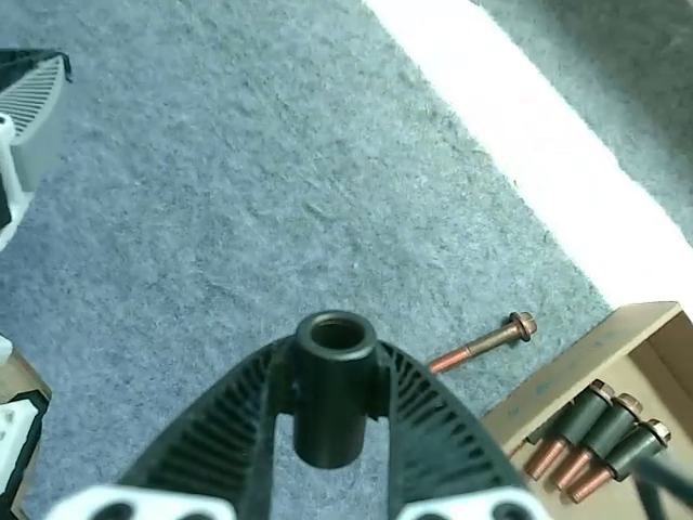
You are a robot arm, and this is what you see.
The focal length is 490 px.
The dark sleeve @ (331, 407): less than 9 centimetres from camera? Nope.
The dark sleeve @ (331, 407) from the point at (624, 139), distance in cm? Just the number. 33
Verify: the point at (280, 496) has smaller depth from the camera than the point at (661, 260). Yep.
I want to know how far the cardboard box @ (606, 336) is from the camera. Answer in cm. Just the number. 30
